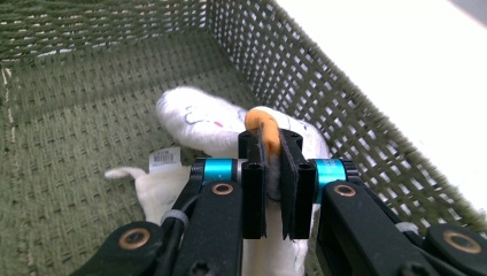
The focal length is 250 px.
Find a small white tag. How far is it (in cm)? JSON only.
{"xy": [164, 158], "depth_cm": 24.3}
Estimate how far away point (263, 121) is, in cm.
12.6
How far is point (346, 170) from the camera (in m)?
0.082
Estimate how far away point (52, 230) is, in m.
0.202
